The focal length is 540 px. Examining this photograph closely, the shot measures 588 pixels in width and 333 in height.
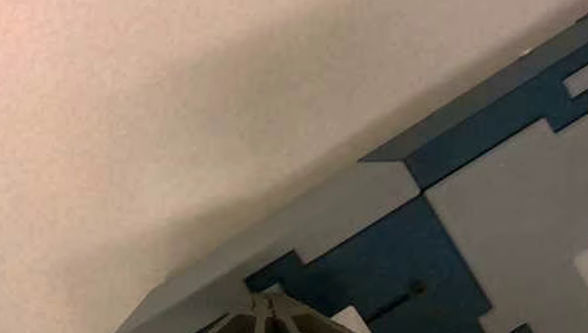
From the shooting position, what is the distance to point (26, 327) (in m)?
0.23

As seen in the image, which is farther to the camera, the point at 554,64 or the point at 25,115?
the point at 25,115

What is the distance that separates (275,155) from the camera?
0.763ft

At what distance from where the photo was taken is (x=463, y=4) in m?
0.24

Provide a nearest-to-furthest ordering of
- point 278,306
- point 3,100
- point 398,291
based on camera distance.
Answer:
point 278,306 → point 398,291 → point 3,100

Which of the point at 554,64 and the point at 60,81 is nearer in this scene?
the point at 554,64

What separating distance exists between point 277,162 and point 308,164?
1.3 centimetres

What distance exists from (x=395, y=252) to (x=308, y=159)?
0.301 feet

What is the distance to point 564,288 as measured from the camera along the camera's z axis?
0.499ft

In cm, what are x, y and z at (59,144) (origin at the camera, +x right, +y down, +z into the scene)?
(-10.1, -1.0, 22.6)

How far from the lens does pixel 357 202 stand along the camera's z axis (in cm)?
14.8

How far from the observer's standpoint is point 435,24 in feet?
0.78

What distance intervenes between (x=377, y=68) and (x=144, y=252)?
0.13m

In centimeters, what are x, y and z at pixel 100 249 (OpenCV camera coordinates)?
(-8.5, 3.6, 22.8)

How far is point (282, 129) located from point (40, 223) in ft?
0.37

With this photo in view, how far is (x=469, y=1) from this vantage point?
0.24m

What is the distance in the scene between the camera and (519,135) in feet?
0.49

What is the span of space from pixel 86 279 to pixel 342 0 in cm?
16.1

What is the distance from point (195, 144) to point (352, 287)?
0.11 metres

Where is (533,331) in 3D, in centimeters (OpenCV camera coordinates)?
(6.5, 4.5, 15.1)

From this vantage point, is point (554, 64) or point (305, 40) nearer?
point (554, 64)

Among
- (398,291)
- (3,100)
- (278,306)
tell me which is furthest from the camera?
(3,100)

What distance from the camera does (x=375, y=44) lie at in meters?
0.23
